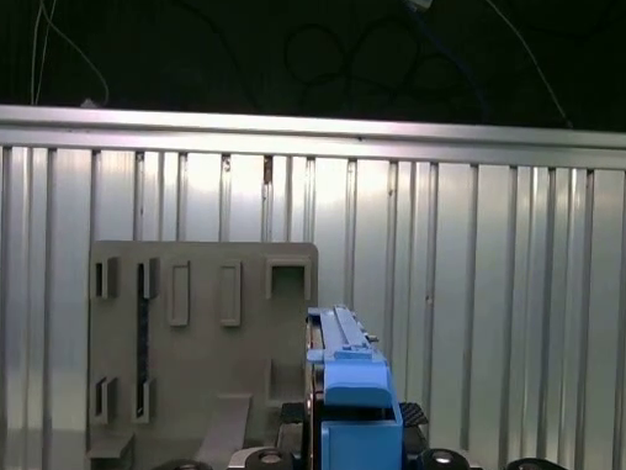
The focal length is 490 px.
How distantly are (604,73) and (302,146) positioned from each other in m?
1.266

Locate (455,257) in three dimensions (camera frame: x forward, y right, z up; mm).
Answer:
(474, 138, -22)

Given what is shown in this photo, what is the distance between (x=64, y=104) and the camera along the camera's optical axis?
1.259 m

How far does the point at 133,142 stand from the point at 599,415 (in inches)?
20.76

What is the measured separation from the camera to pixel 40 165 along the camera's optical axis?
44.8 cm

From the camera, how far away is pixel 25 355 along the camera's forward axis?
17.68 inches

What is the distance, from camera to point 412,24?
4.290 feet

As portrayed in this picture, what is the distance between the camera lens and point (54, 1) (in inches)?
49.45

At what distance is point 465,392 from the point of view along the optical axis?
1.566 feet

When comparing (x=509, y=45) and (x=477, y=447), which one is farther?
(x=509, y=45)

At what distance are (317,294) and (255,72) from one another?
38.06 inches

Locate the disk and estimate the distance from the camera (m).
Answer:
[201, 343], 0.450 m

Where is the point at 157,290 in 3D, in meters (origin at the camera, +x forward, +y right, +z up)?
(0.441, -0.141, -0.050)

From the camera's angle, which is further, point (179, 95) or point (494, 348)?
point (179, 95)

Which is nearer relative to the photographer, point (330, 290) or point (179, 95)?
point (330, 290)

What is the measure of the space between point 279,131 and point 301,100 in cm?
87.4

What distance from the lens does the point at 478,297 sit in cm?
47.6

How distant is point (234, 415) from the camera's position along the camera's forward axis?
1.375 feet
